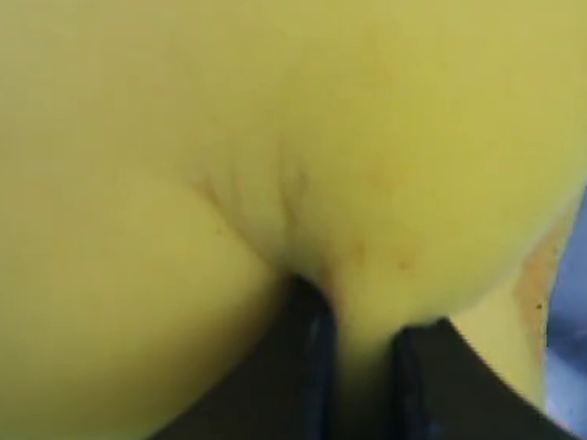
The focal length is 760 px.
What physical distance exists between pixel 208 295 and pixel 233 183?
1.7 centimetres

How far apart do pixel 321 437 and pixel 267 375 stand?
0.041 ft

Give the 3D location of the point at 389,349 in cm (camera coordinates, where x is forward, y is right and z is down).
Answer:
(9.3, 1.2, 1.6)

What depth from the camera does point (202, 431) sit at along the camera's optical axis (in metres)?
0.074

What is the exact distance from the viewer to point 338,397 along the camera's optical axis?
0.266 ft

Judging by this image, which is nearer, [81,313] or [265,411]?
[265,411]

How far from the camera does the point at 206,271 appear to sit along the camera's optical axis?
0.118m

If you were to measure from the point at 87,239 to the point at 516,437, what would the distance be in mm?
70

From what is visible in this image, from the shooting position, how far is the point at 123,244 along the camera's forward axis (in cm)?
11.7

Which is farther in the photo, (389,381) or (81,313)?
(81,313)

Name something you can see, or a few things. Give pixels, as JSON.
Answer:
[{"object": "sponge", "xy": [243, 110]}]

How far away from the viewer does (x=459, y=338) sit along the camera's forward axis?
0.096 m

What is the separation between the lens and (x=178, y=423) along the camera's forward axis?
7.8 centimetres

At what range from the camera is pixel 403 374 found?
0.086 metres

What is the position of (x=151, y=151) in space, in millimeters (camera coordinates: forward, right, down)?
(116, -21, -10)

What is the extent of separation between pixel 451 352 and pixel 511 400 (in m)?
0.012

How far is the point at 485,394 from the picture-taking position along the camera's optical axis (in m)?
0.081
